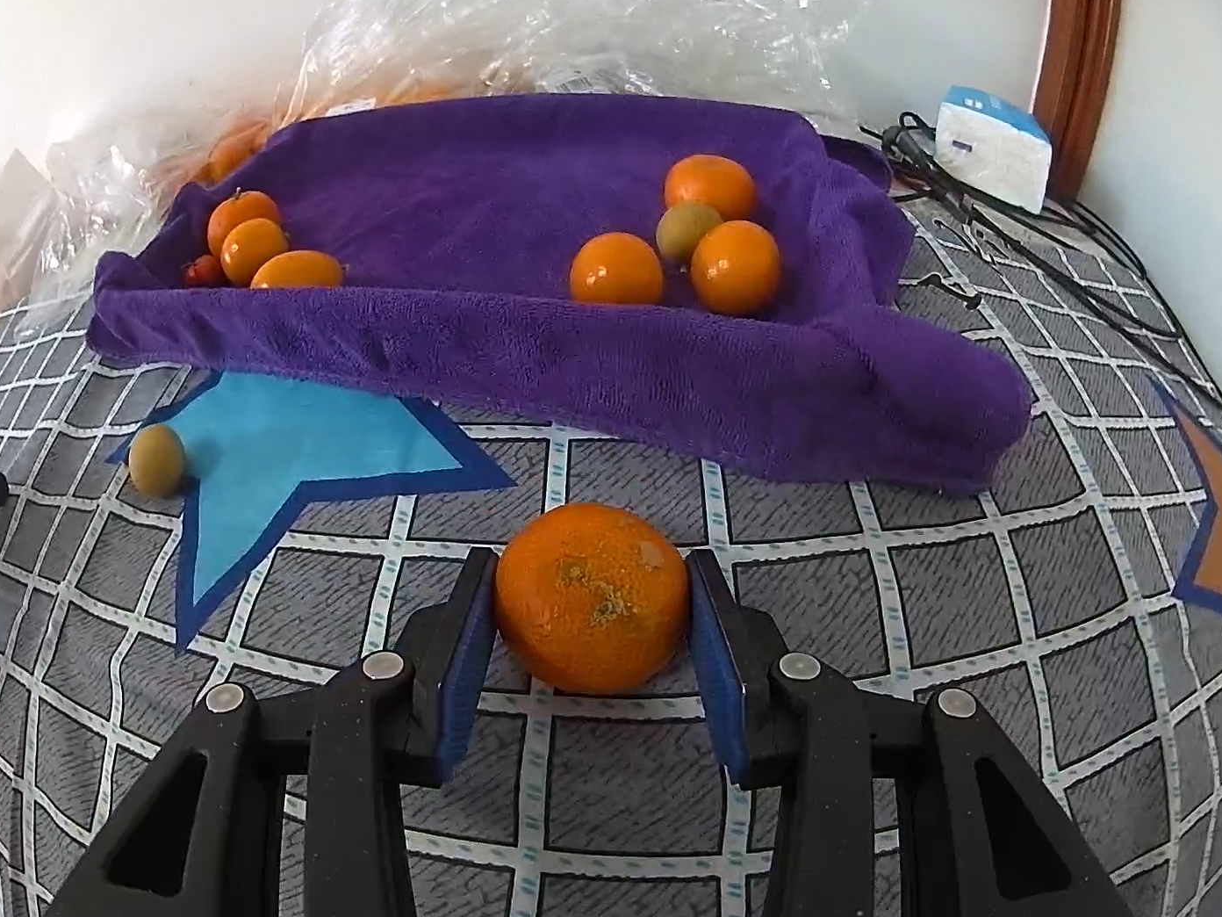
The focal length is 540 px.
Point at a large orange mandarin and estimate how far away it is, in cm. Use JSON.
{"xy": [591, 597], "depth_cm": 9.6}
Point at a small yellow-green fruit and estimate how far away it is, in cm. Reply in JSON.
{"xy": [156, 458], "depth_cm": 13.9}
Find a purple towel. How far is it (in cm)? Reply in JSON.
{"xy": [494, 347], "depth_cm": 14.8}
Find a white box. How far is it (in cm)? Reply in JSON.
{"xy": [992, 145], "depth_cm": 25.3}
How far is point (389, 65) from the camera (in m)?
0.33
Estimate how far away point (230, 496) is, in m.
0.15
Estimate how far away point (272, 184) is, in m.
0.27
